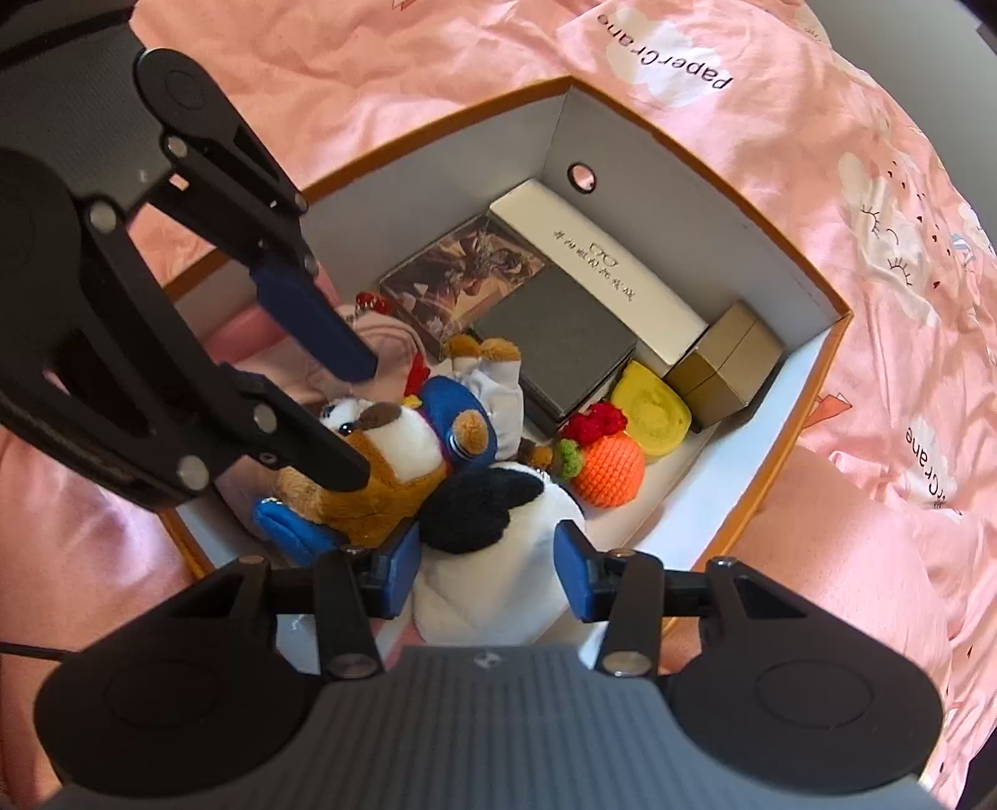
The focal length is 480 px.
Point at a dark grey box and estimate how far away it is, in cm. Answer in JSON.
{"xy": [561, 349], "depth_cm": 27.9}
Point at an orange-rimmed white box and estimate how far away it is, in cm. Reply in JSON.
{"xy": [624, 144], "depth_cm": 27.3}
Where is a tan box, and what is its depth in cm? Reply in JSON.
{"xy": [723, 356], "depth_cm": 26.7}
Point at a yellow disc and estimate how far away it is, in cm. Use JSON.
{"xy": [655, 405], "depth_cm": 28.1}
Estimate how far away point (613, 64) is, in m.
0.388
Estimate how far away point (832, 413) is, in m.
0.322
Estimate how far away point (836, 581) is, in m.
0.203
